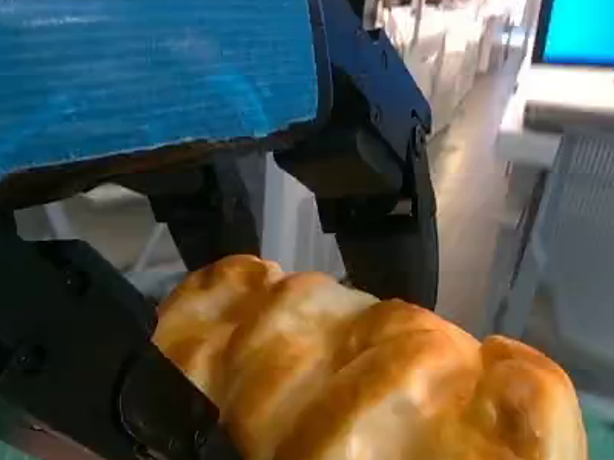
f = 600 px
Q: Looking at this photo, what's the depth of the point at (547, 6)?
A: 1.073 m
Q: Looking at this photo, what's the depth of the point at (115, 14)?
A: 0.060 m
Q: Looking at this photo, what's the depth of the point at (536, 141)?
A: 0.899 m
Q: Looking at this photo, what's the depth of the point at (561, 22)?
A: 1.078 m
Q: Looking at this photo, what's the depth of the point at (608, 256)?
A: 0.912 m
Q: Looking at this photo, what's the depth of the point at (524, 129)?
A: 0.921 m
